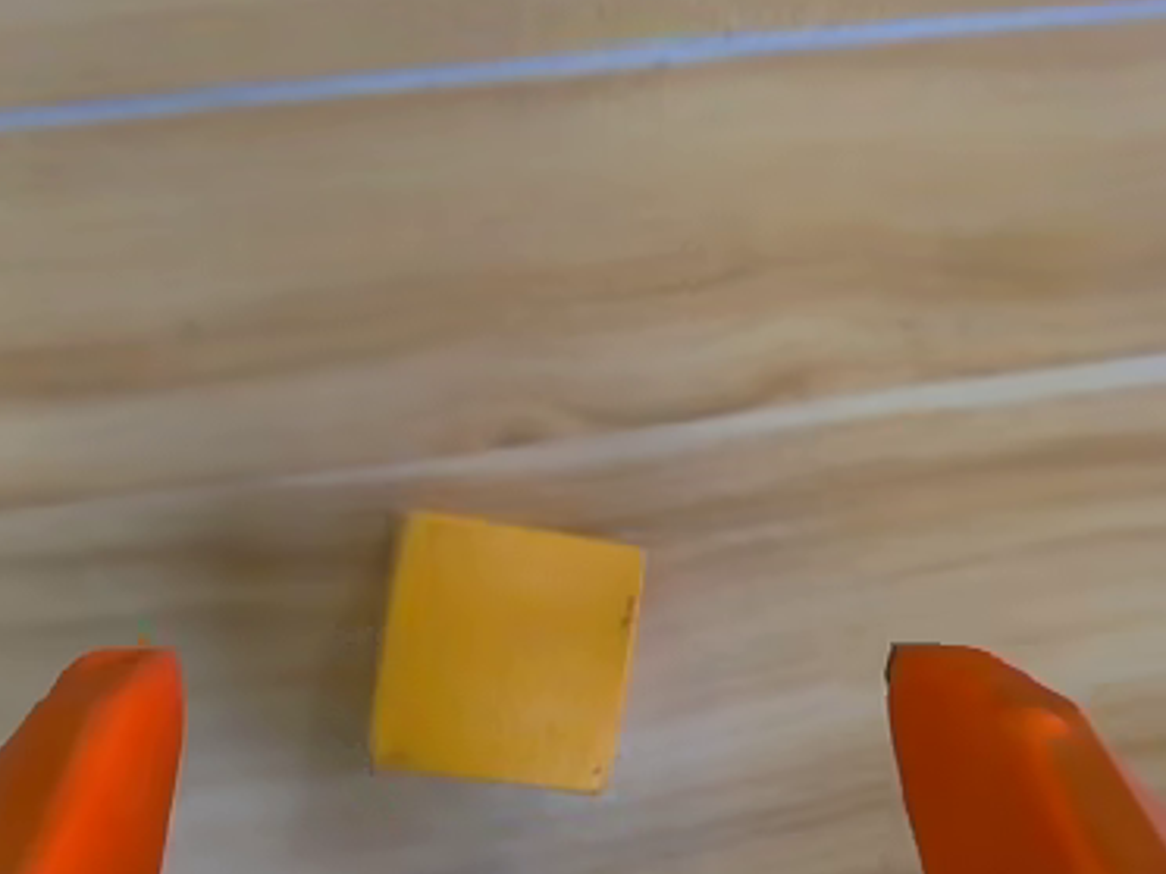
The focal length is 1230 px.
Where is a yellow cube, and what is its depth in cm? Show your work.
Pixel: (512, 618)
Opposite edges: (487, 778), (525, 530)
Size in the image = √((525 − 487)² + (778 − 530)²) = 251 px
True size ≈ 3.9 cm
Depth = focal length × true size ÷ size in the image = 1230 × 3.9 ÷ 251 = 19.1 cm
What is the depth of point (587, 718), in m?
0.193
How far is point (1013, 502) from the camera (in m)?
0.239
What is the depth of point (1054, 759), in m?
0.114
